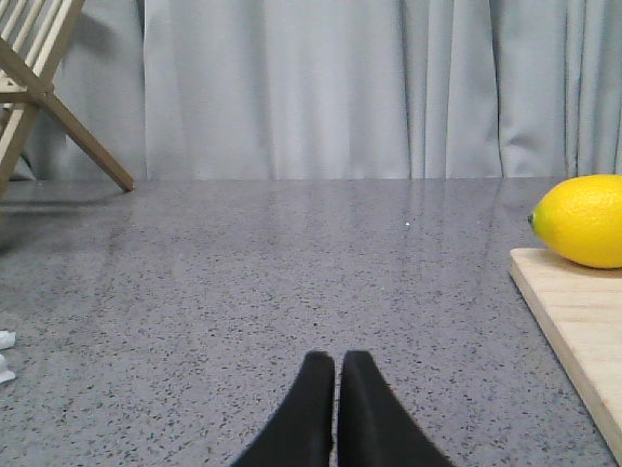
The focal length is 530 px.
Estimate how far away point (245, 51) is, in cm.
68.9
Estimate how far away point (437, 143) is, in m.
0.71
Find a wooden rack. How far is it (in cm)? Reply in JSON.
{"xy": [36, 76], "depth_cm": 50.2}
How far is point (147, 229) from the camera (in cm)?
54.4
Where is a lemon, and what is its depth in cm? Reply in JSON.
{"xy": [605, 222], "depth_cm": 34.4}
